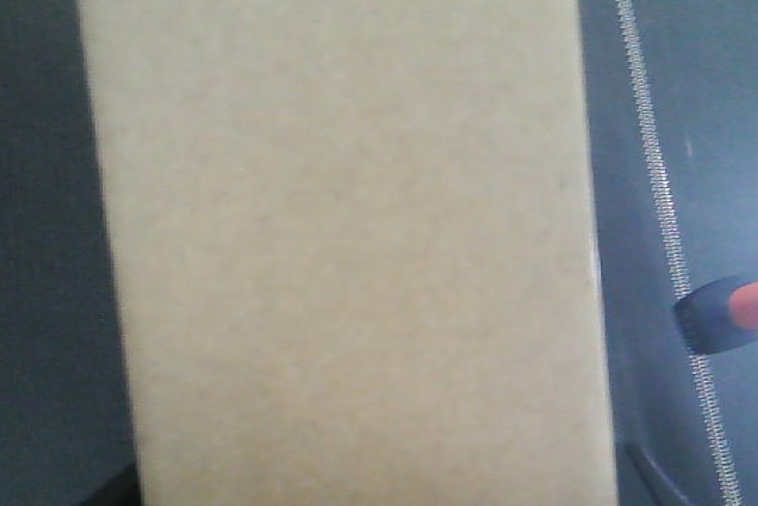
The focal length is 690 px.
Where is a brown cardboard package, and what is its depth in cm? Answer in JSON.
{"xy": [348, 193], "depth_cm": 7.2}
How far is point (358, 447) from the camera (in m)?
0.073
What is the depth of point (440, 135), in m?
0.072
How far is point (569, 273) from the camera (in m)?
0.073
